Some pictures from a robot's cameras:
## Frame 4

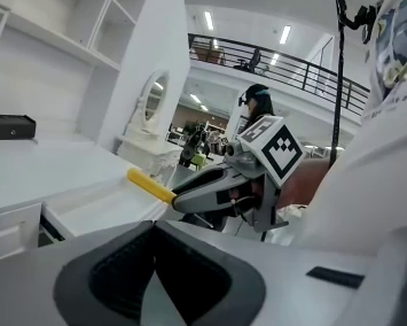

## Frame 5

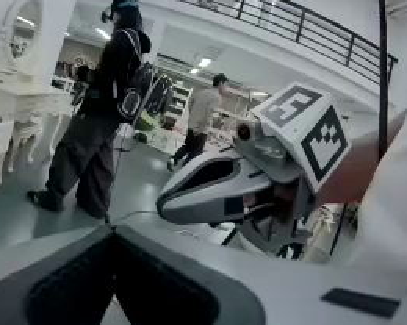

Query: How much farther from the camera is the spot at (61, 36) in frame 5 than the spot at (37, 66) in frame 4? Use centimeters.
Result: 150.8 cm
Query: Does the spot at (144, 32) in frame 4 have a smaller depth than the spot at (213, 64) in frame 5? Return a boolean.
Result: true
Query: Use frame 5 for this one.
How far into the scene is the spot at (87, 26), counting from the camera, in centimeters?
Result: about 397.0 cm
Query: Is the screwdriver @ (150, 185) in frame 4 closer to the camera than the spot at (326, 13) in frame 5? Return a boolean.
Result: true
